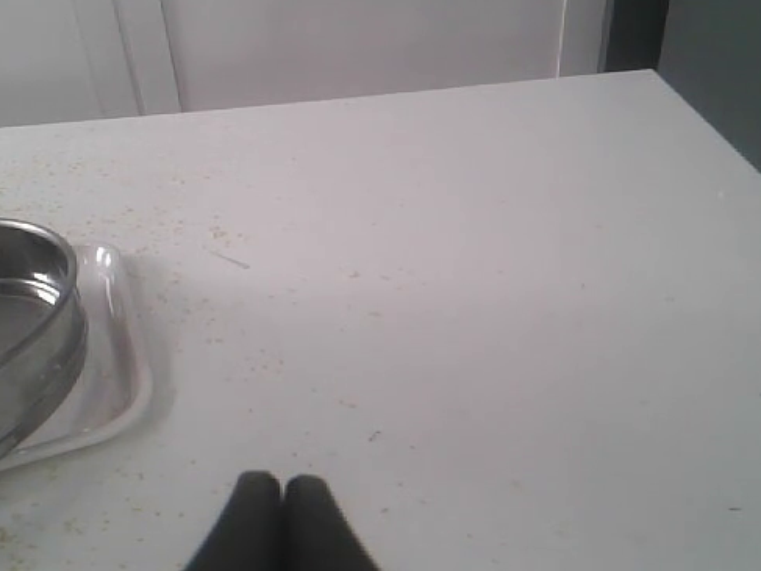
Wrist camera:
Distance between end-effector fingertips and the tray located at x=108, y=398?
The gap from the gripper tips to the tray located at x=108, y=398 is around 11.3 in.
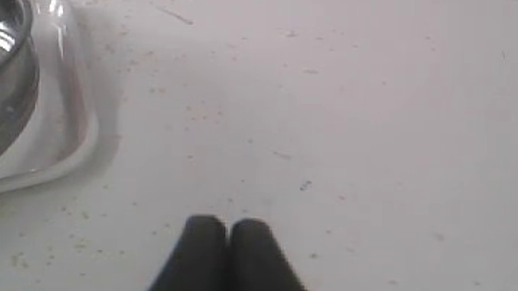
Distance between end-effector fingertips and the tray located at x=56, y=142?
The gap from the gripper tips to the tray located at x=56, y=142 is around 11.3 in.
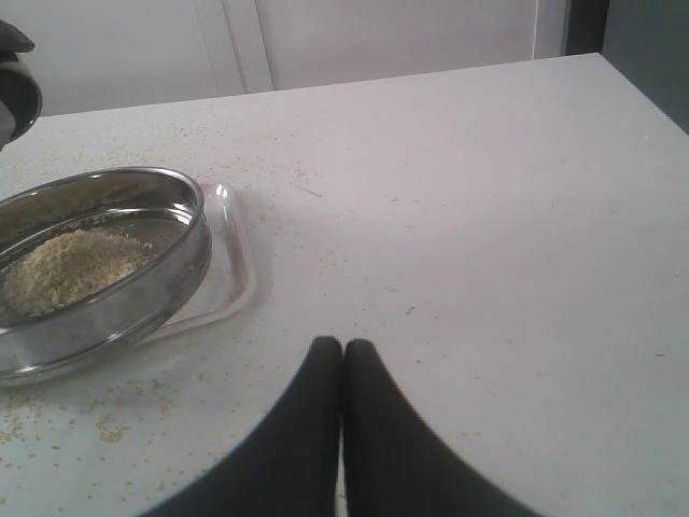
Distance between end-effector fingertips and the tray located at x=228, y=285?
The gap from the gripper tips to the tray located at x=228, y=285 is around 11.4 in.
